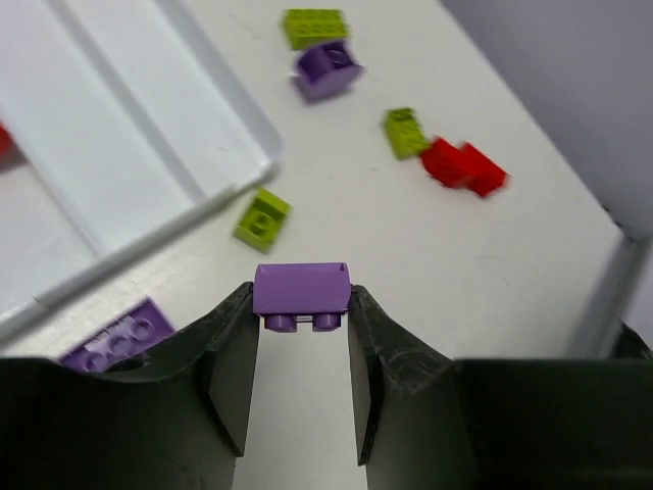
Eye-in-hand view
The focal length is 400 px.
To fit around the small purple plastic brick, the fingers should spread 20 millimeters.
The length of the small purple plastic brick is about 31 millimeters.
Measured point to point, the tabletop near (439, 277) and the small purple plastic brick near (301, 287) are 296 millimeters apart.
